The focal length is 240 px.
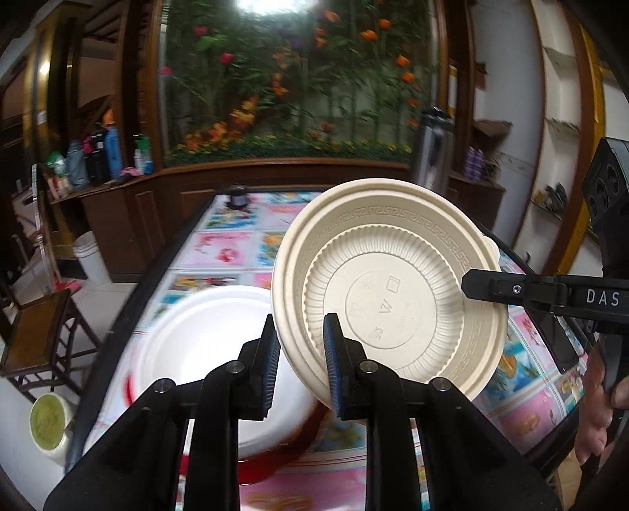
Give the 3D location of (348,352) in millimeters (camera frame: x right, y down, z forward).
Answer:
(18, 37, 89)

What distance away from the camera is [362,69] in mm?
1094

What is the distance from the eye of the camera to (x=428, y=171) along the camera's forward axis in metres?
0.573

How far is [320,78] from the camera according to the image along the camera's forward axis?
1110mm

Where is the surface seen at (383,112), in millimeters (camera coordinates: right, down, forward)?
(507, -909, 1259)

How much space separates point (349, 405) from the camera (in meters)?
0.066

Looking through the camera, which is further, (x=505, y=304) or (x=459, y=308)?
(x=459, y=308)

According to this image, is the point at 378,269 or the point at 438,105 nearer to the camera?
the point at 378,269

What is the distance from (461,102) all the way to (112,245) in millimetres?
2620

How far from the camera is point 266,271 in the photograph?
0.401 metres

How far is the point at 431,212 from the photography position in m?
0.146

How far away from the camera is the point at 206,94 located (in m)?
1.095

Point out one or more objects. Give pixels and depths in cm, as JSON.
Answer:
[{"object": "cream bowl", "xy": [387, 287], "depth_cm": 15.6}]

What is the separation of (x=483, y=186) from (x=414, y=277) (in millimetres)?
1670

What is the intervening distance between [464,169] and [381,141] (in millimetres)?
628

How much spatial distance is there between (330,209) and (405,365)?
0.109 metres

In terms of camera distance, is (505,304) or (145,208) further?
(145,208)

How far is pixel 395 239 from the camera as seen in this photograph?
0.162 metres
